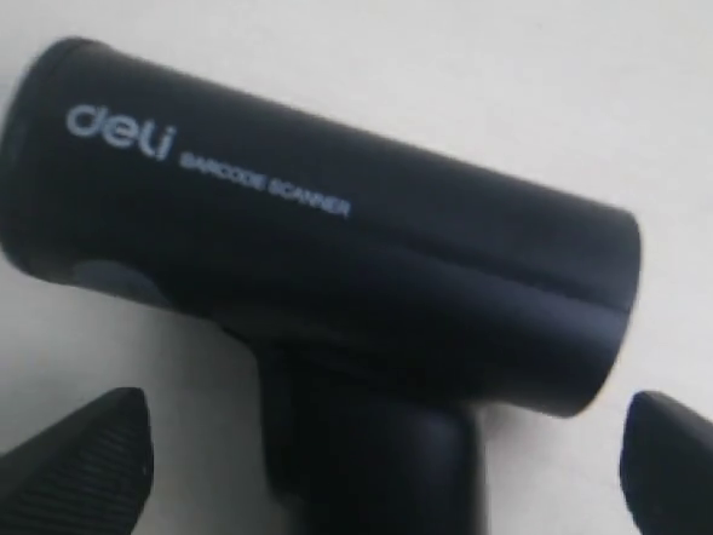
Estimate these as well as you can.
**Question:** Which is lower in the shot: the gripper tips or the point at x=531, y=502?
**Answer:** In the shot, the point at x=531, y=502 appears lower than the gripper tips.

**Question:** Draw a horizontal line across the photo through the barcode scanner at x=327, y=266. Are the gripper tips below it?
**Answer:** Yes.

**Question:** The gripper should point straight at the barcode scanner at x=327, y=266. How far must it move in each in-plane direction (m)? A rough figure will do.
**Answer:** 0.01 meters to the left and 0.04 meters up in the gripper's frame.

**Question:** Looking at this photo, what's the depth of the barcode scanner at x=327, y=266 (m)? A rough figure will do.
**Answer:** It's roughly 0.10 meters from the lens.

